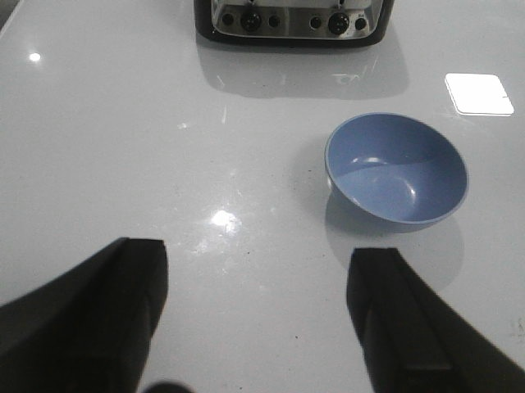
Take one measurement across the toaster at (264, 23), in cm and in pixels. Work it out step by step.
Physical size ≈ 25.9 cm
Opposite edges: (195, 23), (387, 23)
Apparent size = 387 - 195 = 192 px
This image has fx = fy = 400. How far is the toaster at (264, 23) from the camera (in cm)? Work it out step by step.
Distance = focal length · physical size / apparent size = 400 · 25.9 / 192 = 54.0 cm
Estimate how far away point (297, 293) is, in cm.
36.1
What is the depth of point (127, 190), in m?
0.419
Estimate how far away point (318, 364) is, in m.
0.327
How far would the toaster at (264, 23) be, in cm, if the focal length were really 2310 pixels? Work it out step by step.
Distance = focal length · physical size / apparent size = 2310 · 25.9 / 192 = 311.6 cm
